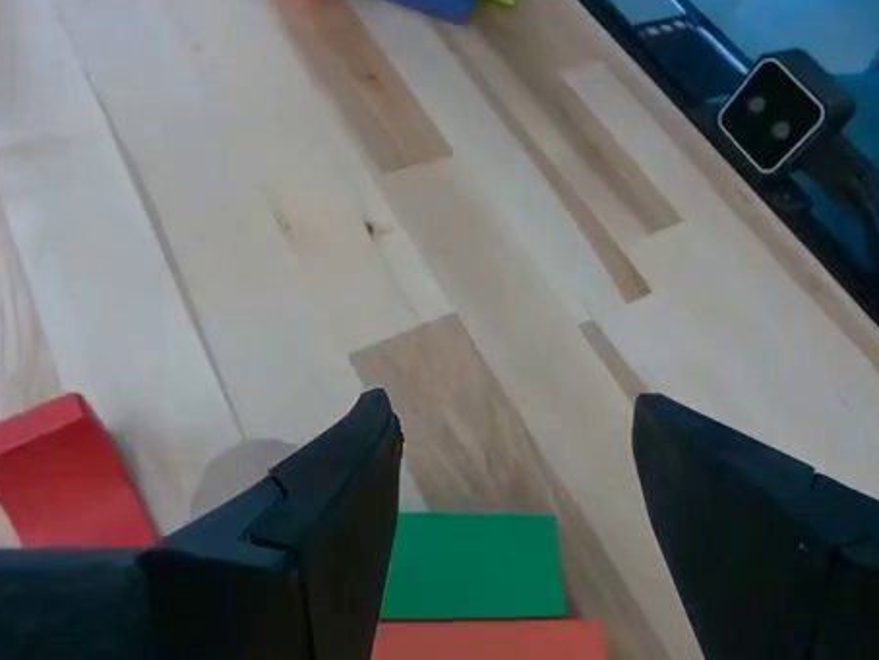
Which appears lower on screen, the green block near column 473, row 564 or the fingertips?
the green block near column 473, row 564
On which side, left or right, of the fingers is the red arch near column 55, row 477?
left
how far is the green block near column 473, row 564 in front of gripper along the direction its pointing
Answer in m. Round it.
0.05 m
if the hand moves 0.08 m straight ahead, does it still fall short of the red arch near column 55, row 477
nope
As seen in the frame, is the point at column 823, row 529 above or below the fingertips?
below
